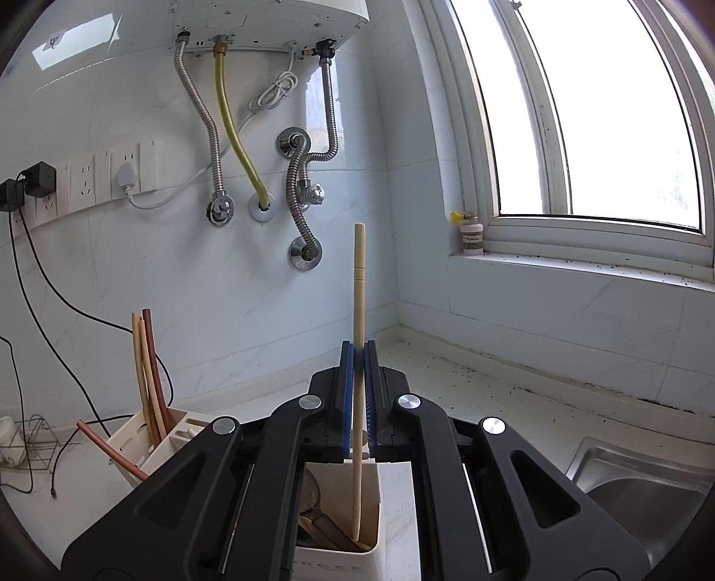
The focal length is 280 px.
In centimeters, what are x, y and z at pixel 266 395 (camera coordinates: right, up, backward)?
(-17.0, -21.7, -47.6)

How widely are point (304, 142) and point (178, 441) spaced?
0.43 m

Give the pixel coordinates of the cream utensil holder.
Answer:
(373, 536)

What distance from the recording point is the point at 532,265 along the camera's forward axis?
36.2 cm

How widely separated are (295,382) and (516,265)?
457 millimetres

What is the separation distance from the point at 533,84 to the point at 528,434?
596 millimetres

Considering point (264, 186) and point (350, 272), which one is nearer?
point (264, 186)

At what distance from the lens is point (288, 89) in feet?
1.27

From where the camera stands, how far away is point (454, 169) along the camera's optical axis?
48.2cm

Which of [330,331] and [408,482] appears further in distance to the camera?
[330,331]

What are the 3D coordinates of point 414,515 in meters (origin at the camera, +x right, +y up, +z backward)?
(0.064, -0.252, -0.213)

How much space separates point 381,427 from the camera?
0.07m

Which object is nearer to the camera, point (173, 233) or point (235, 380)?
point (173, 233)

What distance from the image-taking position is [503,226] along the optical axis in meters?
0.46

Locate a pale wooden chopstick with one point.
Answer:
[359, 286]

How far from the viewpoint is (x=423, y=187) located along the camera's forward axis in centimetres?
50.9

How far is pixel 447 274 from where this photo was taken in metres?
0.51

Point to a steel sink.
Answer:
(644, 492)

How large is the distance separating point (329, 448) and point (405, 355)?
0.54 m

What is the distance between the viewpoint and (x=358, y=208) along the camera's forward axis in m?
0.55
